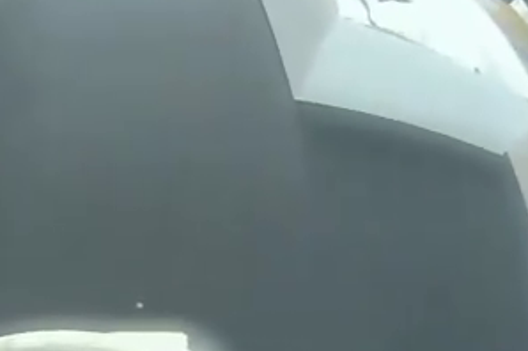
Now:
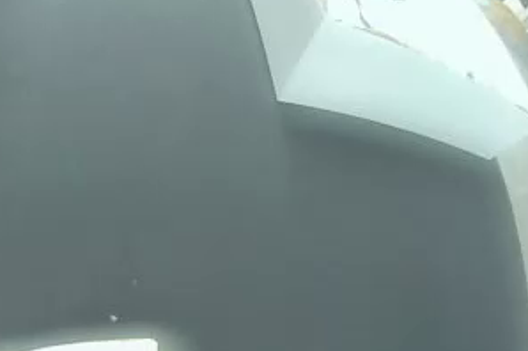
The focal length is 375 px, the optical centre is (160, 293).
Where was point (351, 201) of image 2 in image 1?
[368, 195]
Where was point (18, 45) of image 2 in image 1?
[41, 49]
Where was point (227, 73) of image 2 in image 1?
[245, 75]
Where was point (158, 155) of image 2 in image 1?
[181, 152]
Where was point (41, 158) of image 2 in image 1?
[67, 155]
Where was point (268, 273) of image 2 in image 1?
[290, 265]
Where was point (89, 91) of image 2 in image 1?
[112, 92]
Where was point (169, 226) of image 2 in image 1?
[193, 219]
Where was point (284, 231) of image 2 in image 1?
[304, 224]
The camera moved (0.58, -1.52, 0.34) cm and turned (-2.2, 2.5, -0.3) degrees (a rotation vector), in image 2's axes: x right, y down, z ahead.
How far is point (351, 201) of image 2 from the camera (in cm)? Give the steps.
Match in image 1: (368, 195)
Lens distortion: too large to triangulate
Depth by eye ≈ 25.7 cm
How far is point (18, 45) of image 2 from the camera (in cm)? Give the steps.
Match in image 1: (41, 49)
Lens distortion: too large to triangulate
Depth by eye ≈ 26.7 cm
